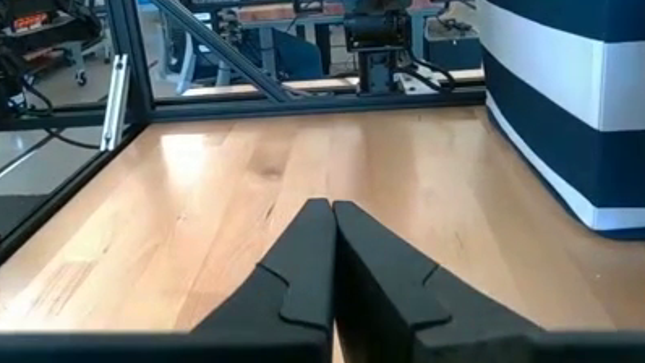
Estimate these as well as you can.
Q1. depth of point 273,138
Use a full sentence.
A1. Point 273,138 is at a depth of 0.702 m.

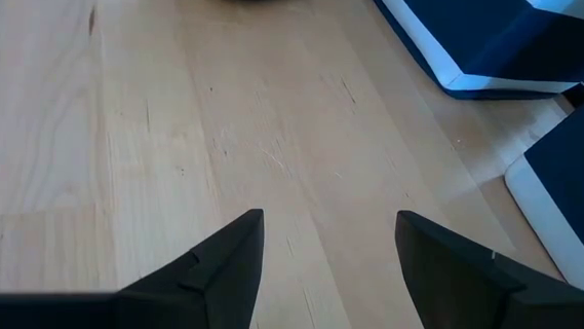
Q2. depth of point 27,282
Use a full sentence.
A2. Point 27,282 is at a depth of 0.127 m.

